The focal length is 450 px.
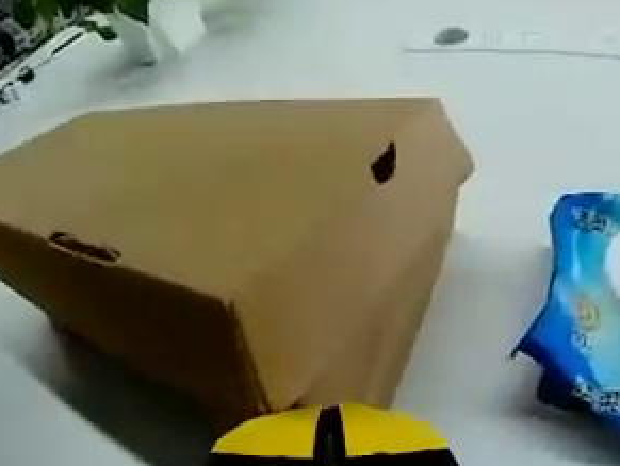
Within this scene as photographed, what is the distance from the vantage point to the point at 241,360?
0.097 metres

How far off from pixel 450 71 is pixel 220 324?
13.89 inches

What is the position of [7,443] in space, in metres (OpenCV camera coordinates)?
(-0.221, 0.156, 0.246)

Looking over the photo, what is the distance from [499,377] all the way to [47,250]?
7.64 inches

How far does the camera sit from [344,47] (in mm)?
467

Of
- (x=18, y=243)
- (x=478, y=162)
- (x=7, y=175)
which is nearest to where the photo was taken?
(x=18, y=243)

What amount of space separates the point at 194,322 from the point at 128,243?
3.4cm

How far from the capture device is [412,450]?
8.6 cm

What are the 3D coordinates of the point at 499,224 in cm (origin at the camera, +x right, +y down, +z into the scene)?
(11.0, -0.4, 24.6)

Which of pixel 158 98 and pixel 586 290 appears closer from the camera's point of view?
pixel 586 290

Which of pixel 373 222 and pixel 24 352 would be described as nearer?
pixel 373 222

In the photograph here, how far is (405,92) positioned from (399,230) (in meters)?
0.263

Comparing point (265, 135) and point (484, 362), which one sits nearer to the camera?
point (265, 135)

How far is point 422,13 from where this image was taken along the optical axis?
47.4 centimetres

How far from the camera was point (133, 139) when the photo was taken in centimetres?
20.5

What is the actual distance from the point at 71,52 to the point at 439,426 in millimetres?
1267

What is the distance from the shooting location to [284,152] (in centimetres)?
15.1

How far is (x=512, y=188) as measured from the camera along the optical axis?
26.1cm

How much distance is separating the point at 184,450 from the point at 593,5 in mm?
563

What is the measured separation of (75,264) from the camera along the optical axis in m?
0.123

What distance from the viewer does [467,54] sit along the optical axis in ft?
1.255

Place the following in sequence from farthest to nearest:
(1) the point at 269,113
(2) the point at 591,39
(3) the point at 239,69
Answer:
(3) the point at 239,69 → (2) the point at 591,39 → (1) the point at 269,113

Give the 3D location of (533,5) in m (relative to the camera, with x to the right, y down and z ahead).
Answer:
(0.254, -0.258, 0.419)
